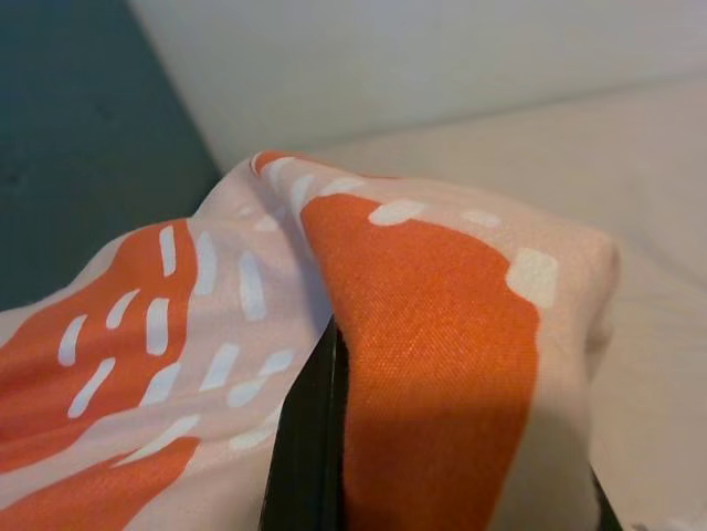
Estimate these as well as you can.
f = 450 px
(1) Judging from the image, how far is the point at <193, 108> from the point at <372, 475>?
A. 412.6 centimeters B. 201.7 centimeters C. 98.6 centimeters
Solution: C
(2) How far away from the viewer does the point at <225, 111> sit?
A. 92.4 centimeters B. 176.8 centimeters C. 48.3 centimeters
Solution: A
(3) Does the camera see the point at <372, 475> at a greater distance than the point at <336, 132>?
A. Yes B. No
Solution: B
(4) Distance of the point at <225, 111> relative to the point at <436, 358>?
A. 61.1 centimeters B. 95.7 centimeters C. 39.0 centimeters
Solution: B
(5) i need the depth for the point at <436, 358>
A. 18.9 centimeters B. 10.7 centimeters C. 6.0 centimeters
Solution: C
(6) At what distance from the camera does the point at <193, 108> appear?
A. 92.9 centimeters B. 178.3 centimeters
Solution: A
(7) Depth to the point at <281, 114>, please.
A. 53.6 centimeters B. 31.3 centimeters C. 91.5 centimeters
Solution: C
